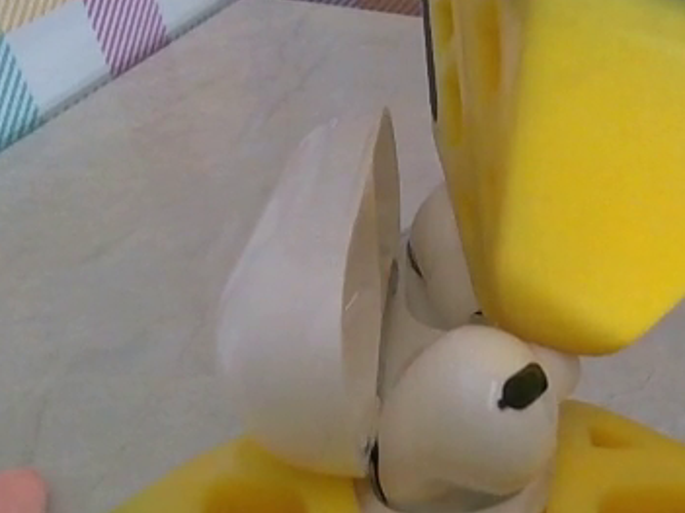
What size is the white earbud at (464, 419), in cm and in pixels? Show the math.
Physical span ≈ 1.5 cm
Edges: (464, 328), (464, 506)
Span in pixels = 506 - 328 = 178 px
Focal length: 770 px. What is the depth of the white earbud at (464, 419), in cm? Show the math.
Depth = focal length * physical span / span in pixels = 770 * 1.5 / 178 = 6.5 cm
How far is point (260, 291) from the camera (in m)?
0.065
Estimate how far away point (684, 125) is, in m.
0.065
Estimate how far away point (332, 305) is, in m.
0.062
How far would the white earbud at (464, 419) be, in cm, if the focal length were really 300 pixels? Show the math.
Depth = focal length * physical span / span in pixels = 300 * 1.5 / 178 = 2.5 cm
